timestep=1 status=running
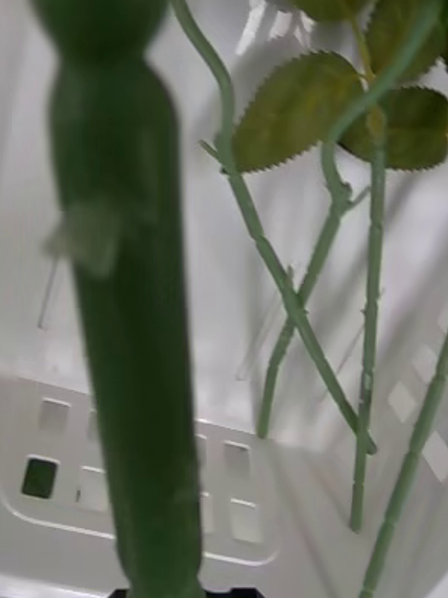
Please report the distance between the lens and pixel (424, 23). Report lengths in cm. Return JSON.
{"value_cm": 19.4}
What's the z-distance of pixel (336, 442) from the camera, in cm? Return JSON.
{"value_cm": 34.3}
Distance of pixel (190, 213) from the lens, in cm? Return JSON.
{"value_cm": 27.3}
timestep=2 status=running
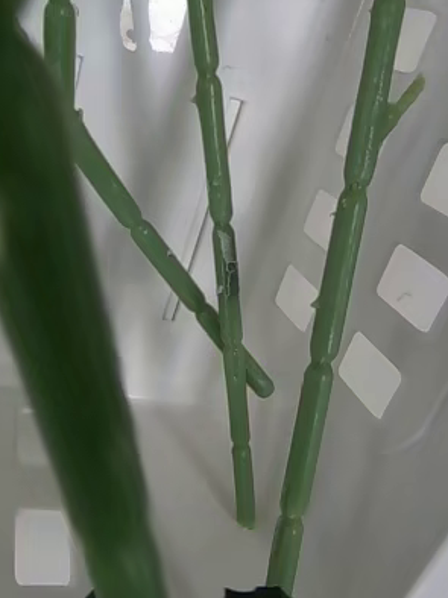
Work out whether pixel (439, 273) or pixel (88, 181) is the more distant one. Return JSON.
{"value": "pixel (88, 181)"}
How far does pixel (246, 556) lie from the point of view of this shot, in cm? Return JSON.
{"value_cm": 16.4}
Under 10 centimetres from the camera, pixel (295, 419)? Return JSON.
{"value": false}
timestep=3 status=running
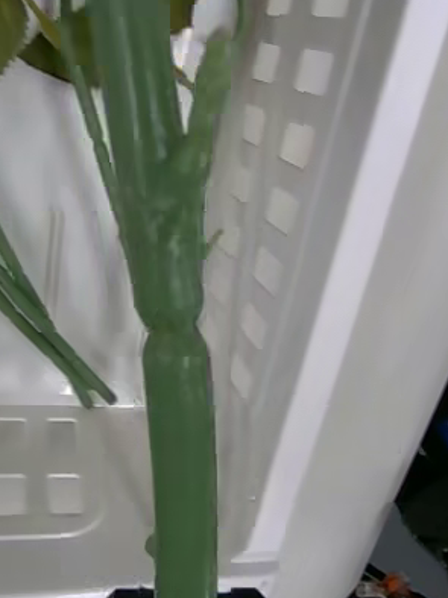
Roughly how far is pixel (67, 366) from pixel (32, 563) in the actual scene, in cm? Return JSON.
{"value_cm": 9.9}
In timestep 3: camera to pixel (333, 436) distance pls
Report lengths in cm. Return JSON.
{"value_cm": 39.3}
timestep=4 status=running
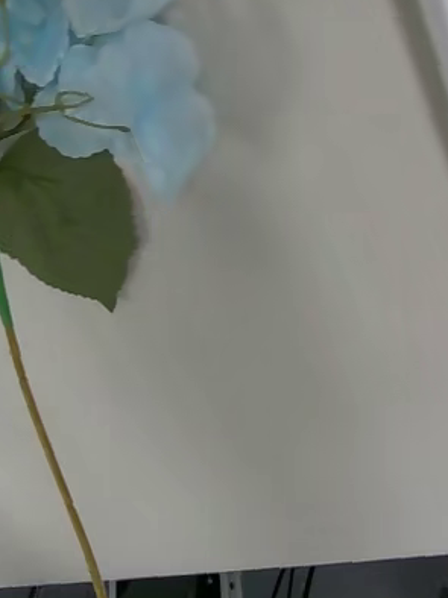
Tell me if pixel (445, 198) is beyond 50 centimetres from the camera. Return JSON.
{"value": false}
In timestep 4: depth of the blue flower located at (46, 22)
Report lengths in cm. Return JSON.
{"value_cm": 19.7}
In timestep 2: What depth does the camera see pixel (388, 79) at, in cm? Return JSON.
{"value_cm": 15.3}
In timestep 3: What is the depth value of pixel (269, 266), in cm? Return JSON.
{"value_cm": 23.9}
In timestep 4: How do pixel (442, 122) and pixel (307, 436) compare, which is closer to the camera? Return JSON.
{"value": "pixel (442, 122)"}
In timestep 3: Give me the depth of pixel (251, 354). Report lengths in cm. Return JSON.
{"value_cm": 25.1}
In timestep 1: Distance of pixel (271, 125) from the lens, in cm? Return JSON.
{"value_cm": 21.9}
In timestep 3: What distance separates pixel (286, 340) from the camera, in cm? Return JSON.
{"value_cm": 22.7}
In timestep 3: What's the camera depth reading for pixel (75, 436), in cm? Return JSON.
{"value_cm": 29.7}
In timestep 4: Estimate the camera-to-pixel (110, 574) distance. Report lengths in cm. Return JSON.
{"value_cm": 52.0}
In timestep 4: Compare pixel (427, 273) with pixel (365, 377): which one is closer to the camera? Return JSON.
{"value": "pixel (427, 273)"}
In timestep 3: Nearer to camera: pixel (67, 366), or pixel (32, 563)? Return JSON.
{"value": "pixel (32, 563)"}
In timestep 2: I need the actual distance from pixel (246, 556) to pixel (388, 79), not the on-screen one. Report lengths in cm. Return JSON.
{"value_cm": 13.1}
